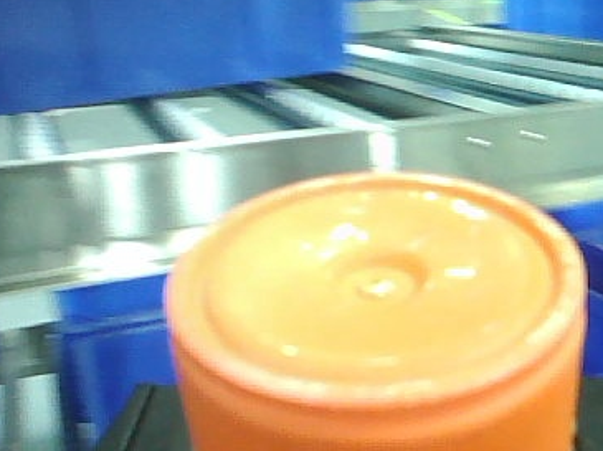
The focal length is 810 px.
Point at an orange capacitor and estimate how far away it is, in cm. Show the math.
Pixel: (375, 341)
Edge pixels: (184, 404), (577, 404)
Span in pixels = 577 - 184 = 393 px
True span: about 4.0 cm
Depth = focal length * true span / span in pixels = 810 * 4.0 / 393 = 8.2 cm
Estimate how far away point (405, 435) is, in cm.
7.2
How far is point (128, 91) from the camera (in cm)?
90.1
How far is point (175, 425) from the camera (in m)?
0.103
